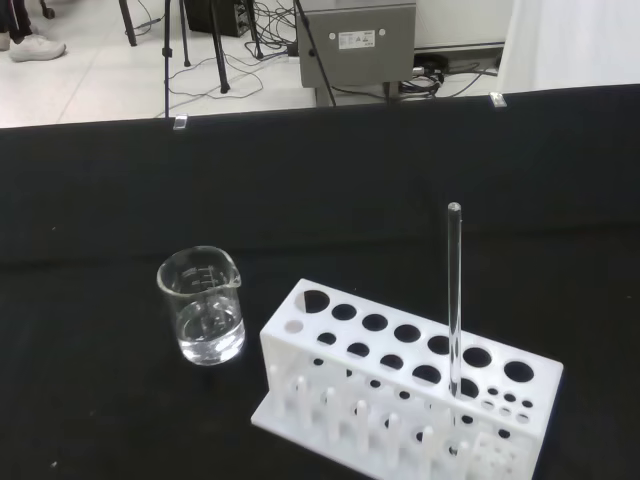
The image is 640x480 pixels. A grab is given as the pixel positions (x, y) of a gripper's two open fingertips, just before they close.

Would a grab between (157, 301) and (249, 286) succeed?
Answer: Yes

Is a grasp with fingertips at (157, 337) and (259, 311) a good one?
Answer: No

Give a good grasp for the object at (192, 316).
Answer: [[152, 306], [249, 281]]

